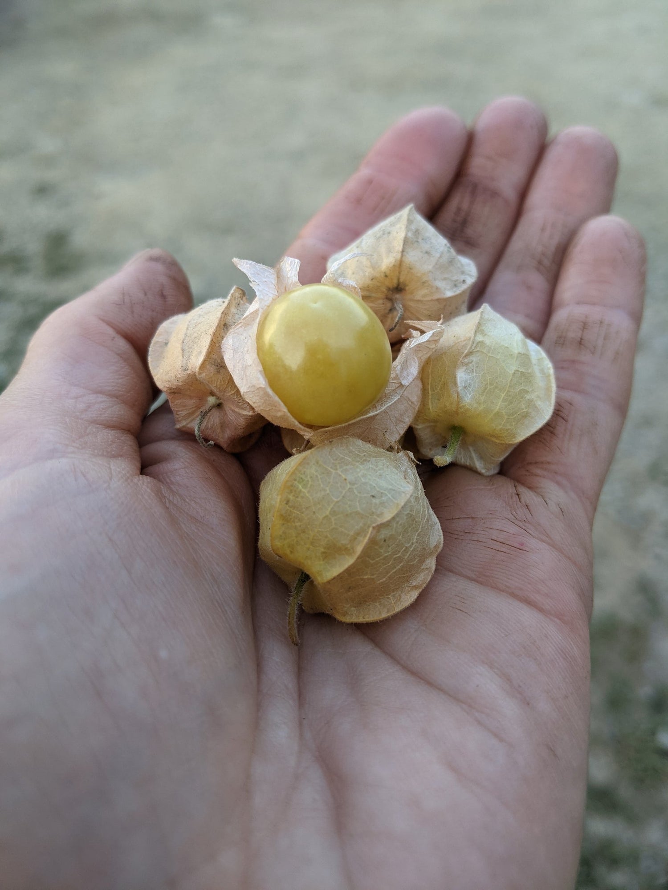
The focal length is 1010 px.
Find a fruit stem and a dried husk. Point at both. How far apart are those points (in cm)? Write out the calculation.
Fruit stem: pixel (295, 607), depth ≈ 14.8 cm
Dried husk: pixel (274, 409), depth ≈ 15.0 cm
Difference in the image plane ≈ 2.9 cm
Depth difference = 15.0 - 14.8 = 0.2 cm
Distance = √(difference in the image plane² + depth difference²) = √(2.9² + 0.2²) = 2.9 cm
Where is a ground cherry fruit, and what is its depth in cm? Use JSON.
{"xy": [323, 353], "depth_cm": 14.5}
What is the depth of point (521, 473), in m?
0.18
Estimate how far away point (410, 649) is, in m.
0.15
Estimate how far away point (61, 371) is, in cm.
16.3
